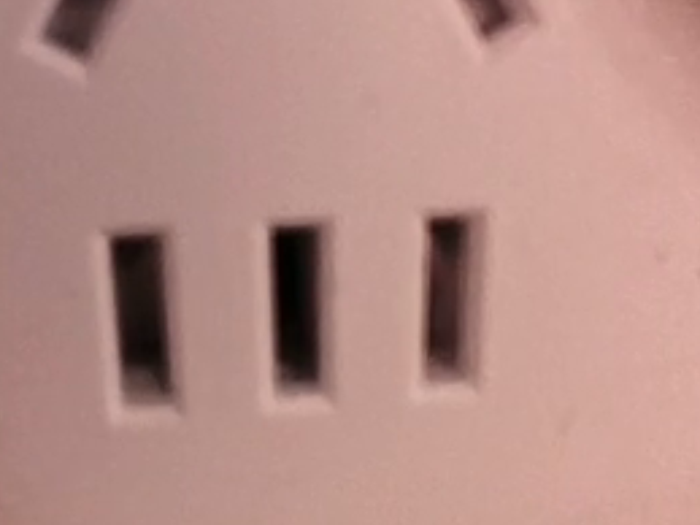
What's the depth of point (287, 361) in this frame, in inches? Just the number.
1.7
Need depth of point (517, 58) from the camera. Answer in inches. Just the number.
1.5
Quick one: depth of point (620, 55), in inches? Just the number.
1.6
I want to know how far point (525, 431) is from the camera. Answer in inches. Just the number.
1.8
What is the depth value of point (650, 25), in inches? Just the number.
1.6
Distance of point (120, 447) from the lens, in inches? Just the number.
1.7
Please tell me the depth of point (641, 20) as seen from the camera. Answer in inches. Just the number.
1.5
